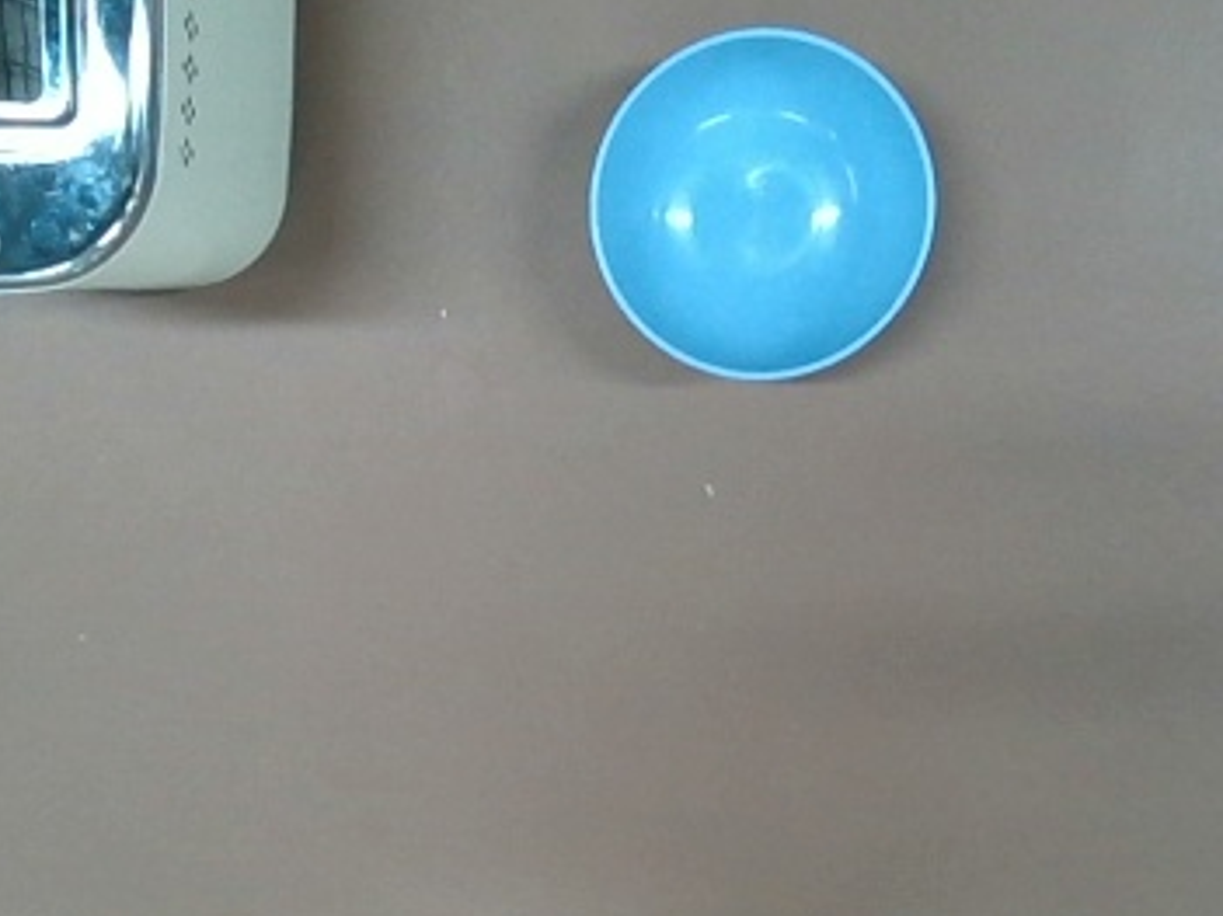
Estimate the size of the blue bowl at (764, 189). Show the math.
Real span ~ 13.9 cm
Edge pixels: (764, 29), (764, 377)
Apparent span = 377 - 29 = 348 px
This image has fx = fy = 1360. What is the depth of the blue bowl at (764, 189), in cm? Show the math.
Distance = focal length * real span / apparent span = 1360 * 13.9 / 348 = 54.3 cm
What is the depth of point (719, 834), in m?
0.633
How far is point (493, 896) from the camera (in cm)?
64.2
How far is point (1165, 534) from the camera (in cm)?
60.1
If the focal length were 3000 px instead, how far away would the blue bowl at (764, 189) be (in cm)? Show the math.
Distance = focal length * real span / apparent span = 3000 * 13.9 / 348 = 119.8 cm
